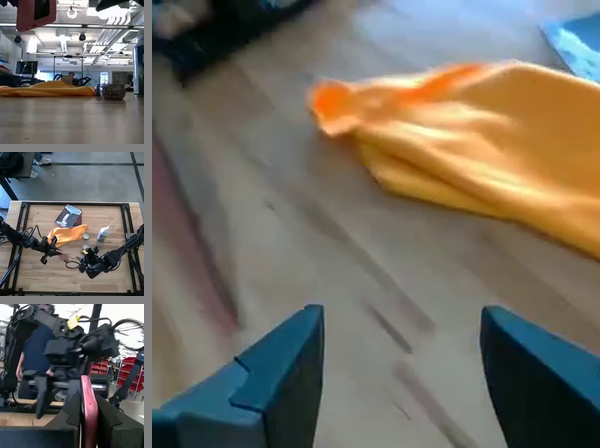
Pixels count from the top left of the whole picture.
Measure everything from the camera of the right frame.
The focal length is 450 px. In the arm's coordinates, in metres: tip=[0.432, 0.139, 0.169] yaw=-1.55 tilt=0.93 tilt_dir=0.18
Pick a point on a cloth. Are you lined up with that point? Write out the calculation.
Cloth: at (523, 139)
Where the gripper would land, going straight down: (452, 443)
Error right in the image ~ 0.074 m
Error up in the image ~ 0.213 m
Image right, in the arm's axes = (cos(yaw), sin(yaw)) = (cos(-1.55), sin(-1.55)) = (0.021, -1.000)
Image up, in the arm's axes = (-sin(yaw), cos(yaw)) = (1.000, 0.021)
Move = error right * image right + error up * image up = 0.074 * (0.021, -1.000) + 0.213 * (1.000, 0.021) = (0.215, -0.070) m
Goal = tip + move = (0.432, 0.139) + (0.215, -0.070) = (0.647, 0.069) m
Length of the move = sqrt(0.215**2 + (-0.070)**2) = 0.226 m
Lined up (within 0.02 m)? 0.226 >= 0.02, so no
